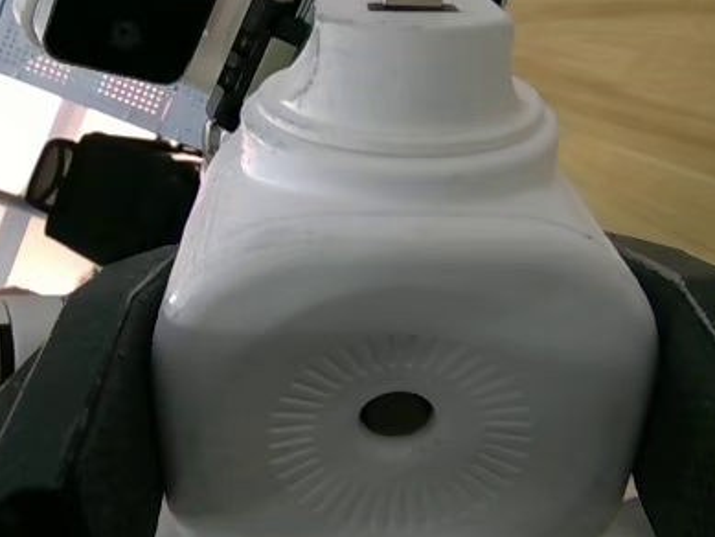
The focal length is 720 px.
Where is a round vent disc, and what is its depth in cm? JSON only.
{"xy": [394, 416], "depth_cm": 8.1}
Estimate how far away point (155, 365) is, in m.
0.077
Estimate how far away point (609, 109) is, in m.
0.510
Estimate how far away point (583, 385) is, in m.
0.075
